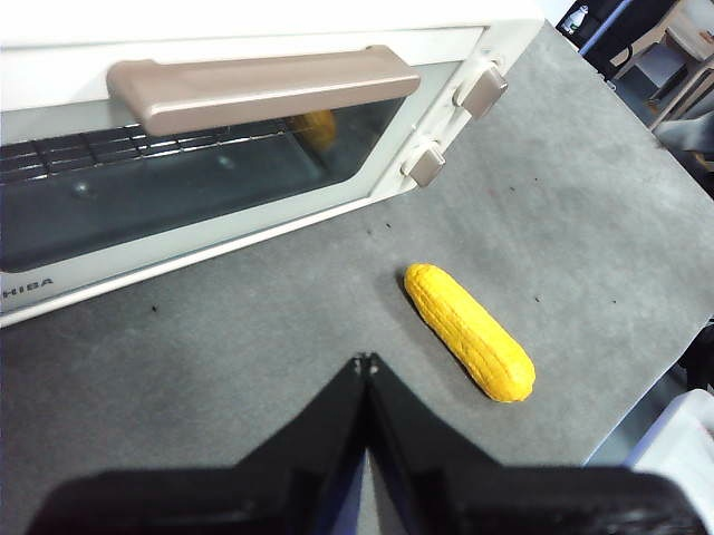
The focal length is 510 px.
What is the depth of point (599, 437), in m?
0.436
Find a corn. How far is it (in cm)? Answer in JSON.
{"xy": [469, 330], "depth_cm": 39.5}
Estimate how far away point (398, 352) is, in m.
0.395
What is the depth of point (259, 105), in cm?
18.8
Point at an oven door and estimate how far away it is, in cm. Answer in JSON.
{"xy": [190, 178], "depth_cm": 32.3}
